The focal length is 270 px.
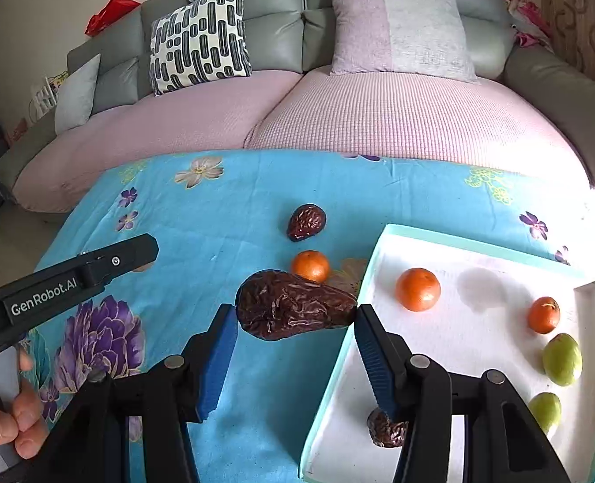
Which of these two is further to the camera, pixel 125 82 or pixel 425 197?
pixel 125 82

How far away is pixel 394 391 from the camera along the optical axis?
0.064 meters

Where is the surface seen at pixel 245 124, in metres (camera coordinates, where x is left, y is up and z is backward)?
(0.114, 0.256, -0.547)

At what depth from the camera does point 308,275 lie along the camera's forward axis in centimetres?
24.0

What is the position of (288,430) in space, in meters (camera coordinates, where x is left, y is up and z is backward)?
(0.006, -0.147, -0.173)

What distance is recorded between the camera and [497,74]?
0.575 meters

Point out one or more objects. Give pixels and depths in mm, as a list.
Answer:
- large wrinkled dark-red date (291, 304): 115 mm
- smaller dark date (306, 222): 276 mm

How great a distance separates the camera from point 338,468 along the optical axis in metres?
0.147

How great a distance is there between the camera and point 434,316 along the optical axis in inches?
8.27

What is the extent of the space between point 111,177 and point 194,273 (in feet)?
1.187

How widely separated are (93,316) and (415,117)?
0.583 meters

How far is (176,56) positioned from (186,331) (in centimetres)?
87.3

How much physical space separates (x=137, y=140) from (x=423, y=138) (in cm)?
65.1

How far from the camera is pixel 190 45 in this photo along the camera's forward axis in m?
0.654

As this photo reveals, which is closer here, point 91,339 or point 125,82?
point 91,339

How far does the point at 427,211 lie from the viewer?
0.935ft

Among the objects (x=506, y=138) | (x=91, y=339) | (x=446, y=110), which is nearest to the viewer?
(x=91, y=339)

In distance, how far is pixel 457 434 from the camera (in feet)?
0.467
